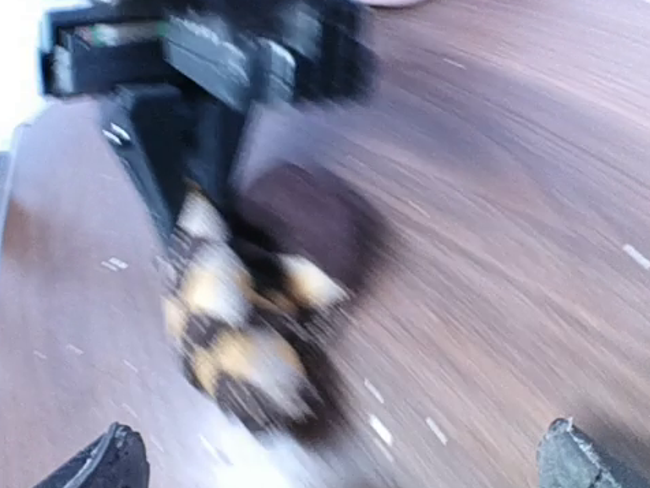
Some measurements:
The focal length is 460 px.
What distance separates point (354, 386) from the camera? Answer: 13.7 centimetres
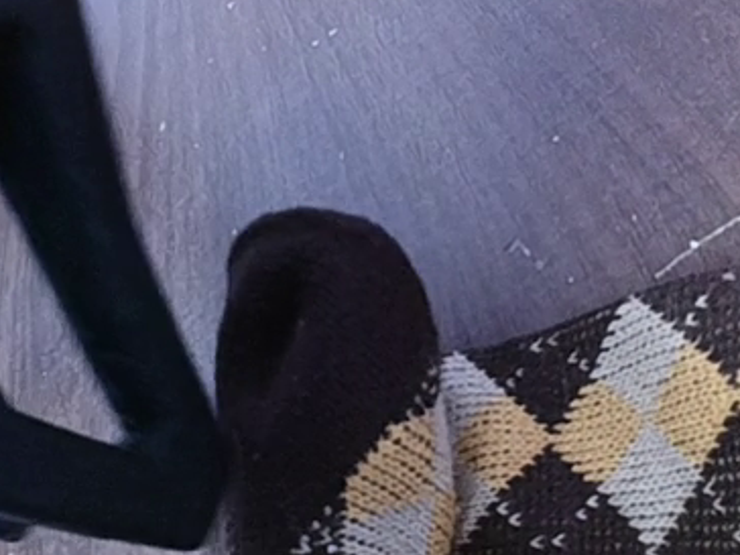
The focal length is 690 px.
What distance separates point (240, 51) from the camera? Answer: 19.6 centimetres
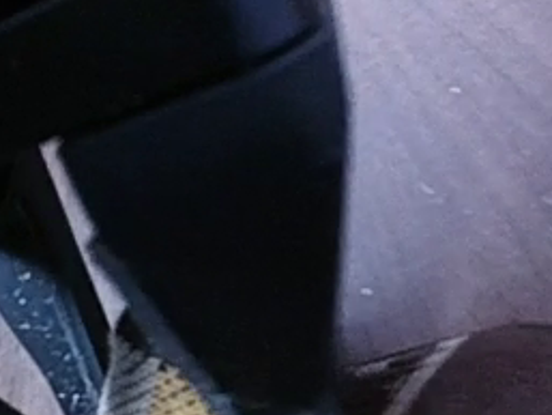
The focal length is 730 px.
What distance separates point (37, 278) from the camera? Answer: 10.7 centimetres
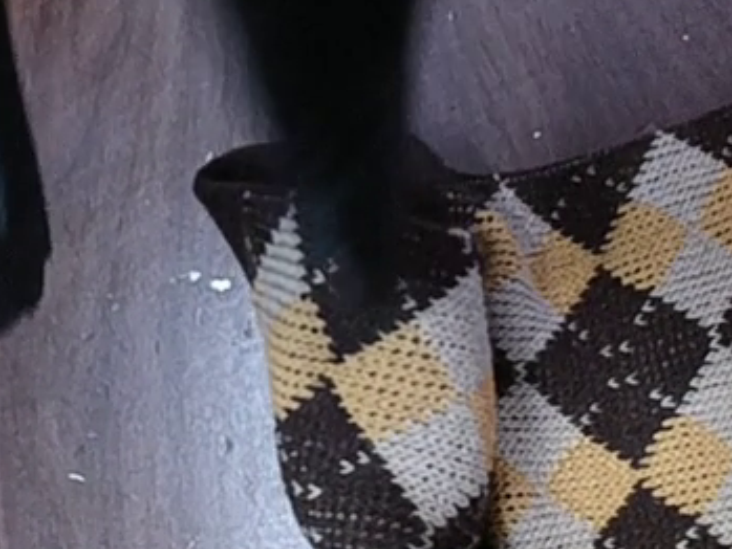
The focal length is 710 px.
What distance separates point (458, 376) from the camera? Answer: 9.4 centimetres
